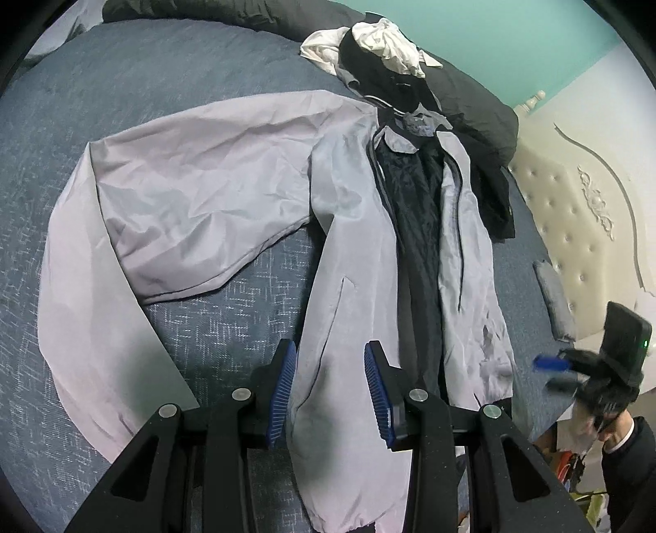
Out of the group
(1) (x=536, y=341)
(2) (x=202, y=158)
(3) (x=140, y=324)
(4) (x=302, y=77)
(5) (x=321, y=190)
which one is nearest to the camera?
(3) (x=140, y=324)

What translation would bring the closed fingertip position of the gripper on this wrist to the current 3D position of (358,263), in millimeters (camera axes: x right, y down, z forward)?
(25, -47, 67)

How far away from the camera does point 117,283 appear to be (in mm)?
91

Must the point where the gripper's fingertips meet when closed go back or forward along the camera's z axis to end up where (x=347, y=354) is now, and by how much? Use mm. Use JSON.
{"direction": "forward", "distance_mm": 38}

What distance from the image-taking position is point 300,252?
231 mm

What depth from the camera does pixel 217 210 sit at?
187 millimetres

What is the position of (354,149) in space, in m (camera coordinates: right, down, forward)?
(0.036, -0.169, 0.294)

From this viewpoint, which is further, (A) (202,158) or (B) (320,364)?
(A) (202,158)

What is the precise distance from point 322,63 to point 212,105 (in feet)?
1.568

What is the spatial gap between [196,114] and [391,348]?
279mm

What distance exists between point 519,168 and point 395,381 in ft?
4.606

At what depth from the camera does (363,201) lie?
0.225 m

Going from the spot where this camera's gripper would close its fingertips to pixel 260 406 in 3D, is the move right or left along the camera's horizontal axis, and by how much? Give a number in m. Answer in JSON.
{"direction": "left", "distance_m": 0.021}

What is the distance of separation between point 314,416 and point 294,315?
84 mm

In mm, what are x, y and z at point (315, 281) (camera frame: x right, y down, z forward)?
(-8, 2, 180)

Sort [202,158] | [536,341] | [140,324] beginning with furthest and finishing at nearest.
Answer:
[536,341] > [202,158] > [140,324]

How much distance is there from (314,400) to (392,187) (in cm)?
29.0

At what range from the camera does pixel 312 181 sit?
246 millimetres

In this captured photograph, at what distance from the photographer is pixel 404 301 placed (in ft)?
0.841

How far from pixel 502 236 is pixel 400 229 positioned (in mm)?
424

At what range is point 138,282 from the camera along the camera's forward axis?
124mm

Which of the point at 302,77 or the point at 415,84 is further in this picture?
the point at 415,84

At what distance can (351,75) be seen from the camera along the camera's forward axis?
462 millimetres

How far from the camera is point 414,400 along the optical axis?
73 mm

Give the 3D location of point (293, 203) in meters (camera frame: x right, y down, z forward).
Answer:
(-0.032, -0.071, 0.228)

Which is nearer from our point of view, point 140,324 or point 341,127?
point 140,324

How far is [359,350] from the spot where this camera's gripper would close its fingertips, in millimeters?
53
